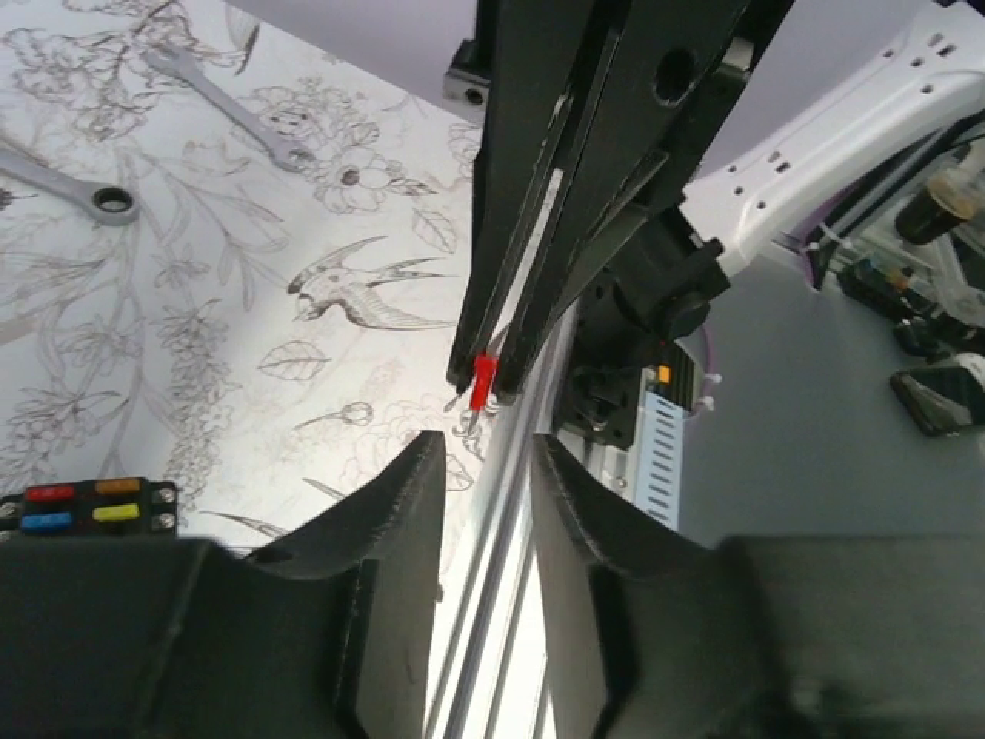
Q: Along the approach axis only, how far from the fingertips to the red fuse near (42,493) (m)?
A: 0.07 meters.
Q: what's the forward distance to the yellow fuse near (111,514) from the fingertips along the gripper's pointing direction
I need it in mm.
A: 60 millimeters from the fingertips.
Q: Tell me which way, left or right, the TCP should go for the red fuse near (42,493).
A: Pretty sure it's left.
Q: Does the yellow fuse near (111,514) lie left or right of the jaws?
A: Pretty sure it's left.
